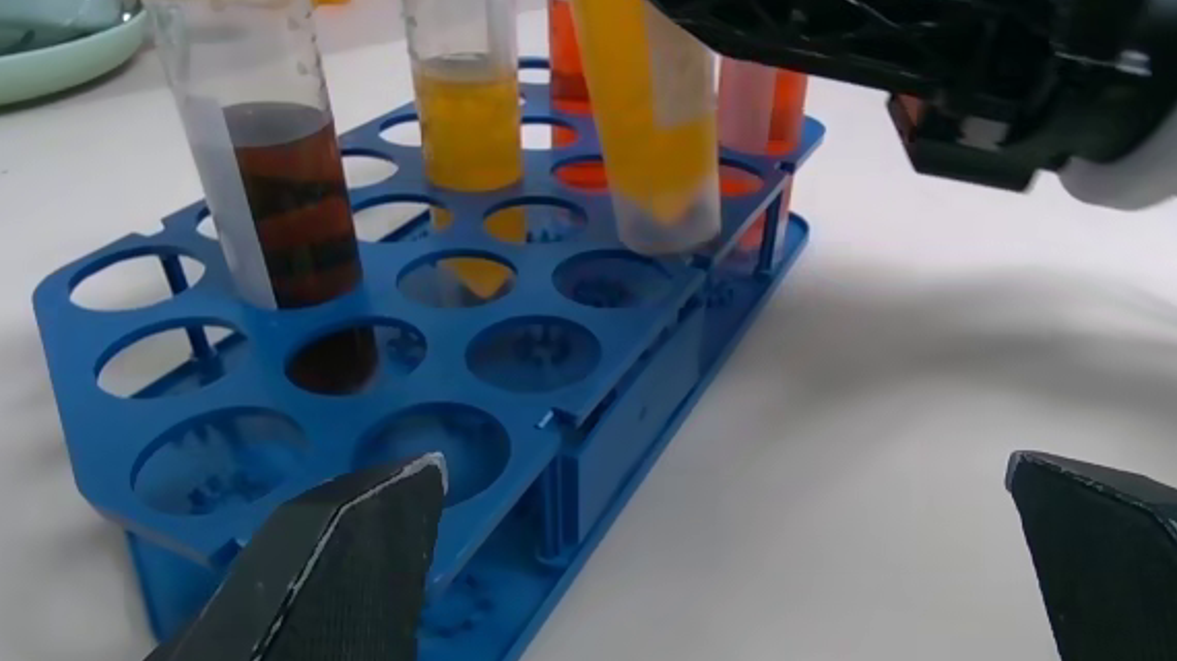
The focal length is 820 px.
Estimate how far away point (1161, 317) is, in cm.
27.6
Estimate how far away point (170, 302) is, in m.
0.182
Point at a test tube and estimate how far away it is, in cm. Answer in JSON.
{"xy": [649, 71], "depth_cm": 18.5}
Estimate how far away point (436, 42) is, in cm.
21.3
